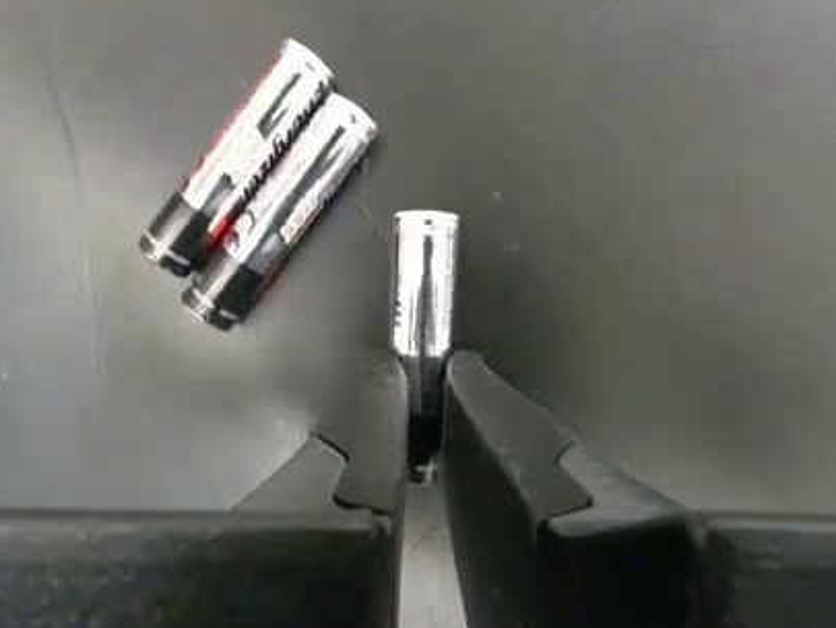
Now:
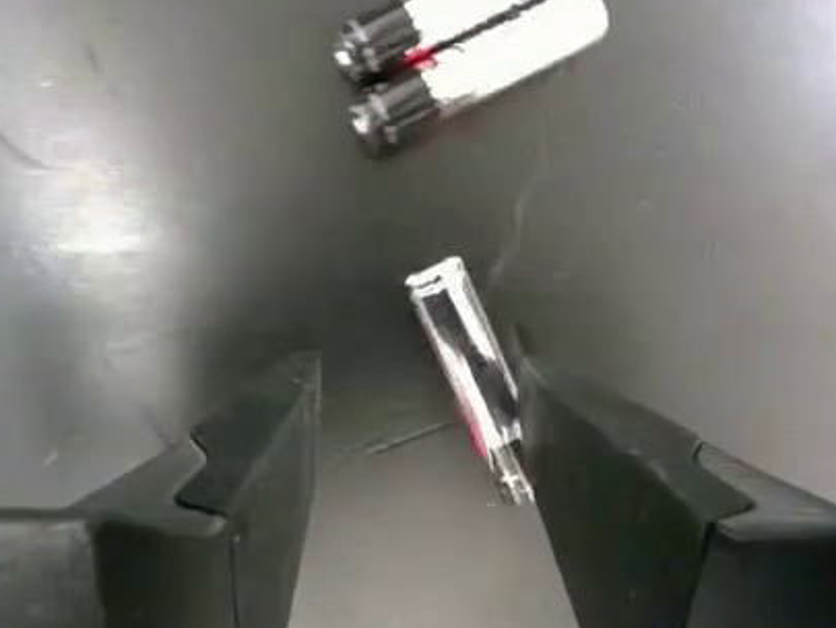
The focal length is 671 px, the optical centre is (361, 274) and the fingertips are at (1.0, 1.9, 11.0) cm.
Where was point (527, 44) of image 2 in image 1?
[307, 175]
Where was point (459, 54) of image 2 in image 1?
[251, 218]
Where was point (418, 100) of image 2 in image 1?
[234, 277]
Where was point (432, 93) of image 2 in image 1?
[244, 263]
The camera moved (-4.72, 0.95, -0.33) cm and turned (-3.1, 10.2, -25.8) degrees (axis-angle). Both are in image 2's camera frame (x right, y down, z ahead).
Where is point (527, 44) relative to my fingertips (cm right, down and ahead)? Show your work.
Same point in image 1: (307, 175)
Lens distortion: small
With the camera's turn undone = (307, 175) rotated by (3.1, -10.2, 25.8) degrees = (246, 95)
Parallax in x = 246 - 527 = -281 px
Pixels from centre = 246 - 361 = -115 px
Depth = (focal length * move right - pixels from centre * move ahead) / parallax = (671 * (-4.72) - (-115) * (-0.33)) / (-281) = (-3167.12 - 37.95) / (-281) = -3205.07 / (-281) = 11.4 cm
Right of the camera = (x - centre x) * depth / focal length = (527 - 361) * 11.4 / 671 = 2.8 cm
Down from the camera = (y - centre y) * depth / focal length = (44 - 274) * 11.4 / 671 = -3.9 cm
From the fingertips = (right, down, depth) - fingertips = (2.8, -3.9, 11.4) - (1.0, 1.9, 11.0) = (1.8, -5.8, 0.4) cm
Would closing now pinch that exact spot? no
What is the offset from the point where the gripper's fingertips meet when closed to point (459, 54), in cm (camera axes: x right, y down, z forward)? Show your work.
Same point in image 1: (251, 218)
Lens distortion: small
With the camera's turn undone = (251, 218) rotated by (3.1, -10.2, 25.8) degrees = (172, 107)
Parallax in x = 172 - 459 = -287 px
Pixels from centre = 172 - 361 = -189 px
Depth = (focal length * move right - pixels from centre * move ahead) / parallax = (671 * (-4.72) - (-189) * (-0.33)) / (-287) = (-3167.12 - 62.37) / (-287) = -3229.49 / (-287) = 11.3 cm
Right of the camera = (x - centre x) * depth / focal length = (459 - 361) * 11.3 / 671 = 1.7 cm
Down from the camera = (y - centre y) * depth / focal length = (54 - 274) * 11.3 / 671 = -3.7 cm
From the fingertips = (right, down, depth) - fingertips = (1.7, -3.7, 11.3) - (1.0, 1.9, 11.0) = (0.7, -5.6, 0.3) cm
Would closing now pinch that exact spot? no
